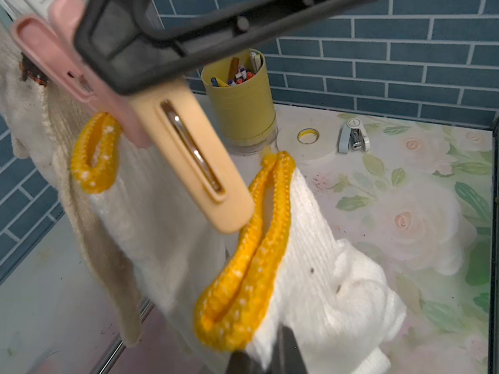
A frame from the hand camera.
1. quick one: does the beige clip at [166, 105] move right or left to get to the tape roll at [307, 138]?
right
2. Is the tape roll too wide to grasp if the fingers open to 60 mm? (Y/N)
Y
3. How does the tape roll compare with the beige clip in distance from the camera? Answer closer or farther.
farther
